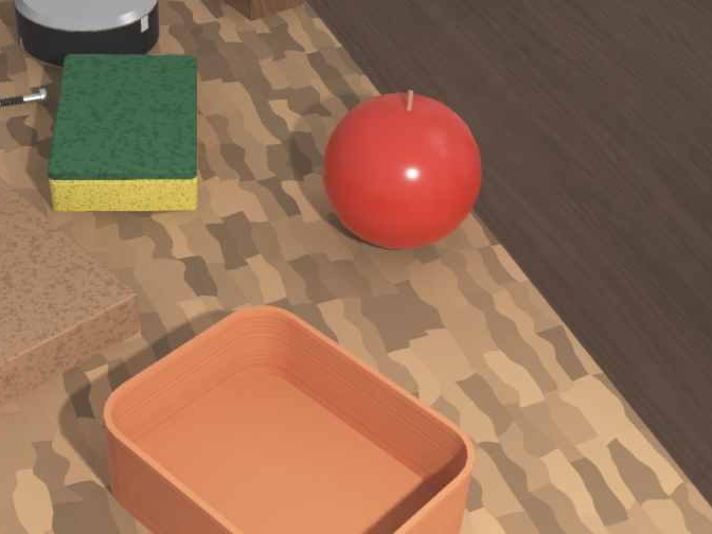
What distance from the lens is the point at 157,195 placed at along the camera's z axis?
630 mm

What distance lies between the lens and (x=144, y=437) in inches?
20.18

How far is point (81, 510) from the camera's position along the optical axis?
0.491 metres

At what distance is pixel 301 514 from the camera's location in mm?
492

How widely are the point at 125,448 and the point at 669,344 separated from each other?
3.746 feet

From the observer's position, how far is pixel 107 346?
55.9 cm

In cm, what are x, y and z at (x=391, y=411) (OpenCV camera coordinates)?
(1.5, 6.0, 50.3)

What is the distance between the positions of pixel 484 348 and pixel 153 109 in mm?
227

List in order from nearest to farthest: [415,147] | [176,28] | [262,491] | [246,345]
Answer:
[262,491] < [246,345] < [415,147] < [176,28]

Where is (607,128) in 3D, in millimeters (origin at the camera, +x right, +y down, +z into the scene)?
(387, -213, 1864)

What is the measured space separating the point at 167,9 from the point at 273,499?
0.412 m

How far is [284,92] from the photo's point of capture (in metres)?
0.734

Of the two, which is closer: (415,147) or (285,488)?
(285,488)

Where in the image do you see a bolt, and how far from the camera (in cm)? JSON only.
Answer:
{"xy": [25, 99], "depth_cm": 69.9}

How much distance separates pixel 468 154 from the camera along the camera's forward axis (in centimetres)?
59.4

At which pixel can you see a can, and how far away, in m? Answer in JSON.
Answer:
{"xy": [86, 28], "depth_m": 0.713}

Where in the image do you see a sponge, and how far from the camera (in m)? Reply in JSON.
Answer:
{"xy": [125, 135], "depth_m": 0.642}

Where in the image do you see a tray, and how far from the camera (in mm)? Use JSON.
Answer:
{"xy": [281, 439], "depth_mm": 522}

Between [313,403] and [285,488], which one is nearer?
[285,488]

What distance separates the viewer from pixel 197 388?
1.723ft

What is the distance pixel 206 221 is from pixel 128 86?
100 mm
